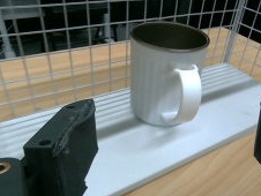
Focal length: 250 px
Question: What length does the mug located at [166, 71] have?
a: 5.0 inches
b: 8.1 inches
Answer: a

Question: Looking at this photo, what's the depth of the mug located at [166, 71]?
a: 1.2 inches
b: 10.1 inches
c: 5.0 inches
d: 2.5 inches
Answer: b

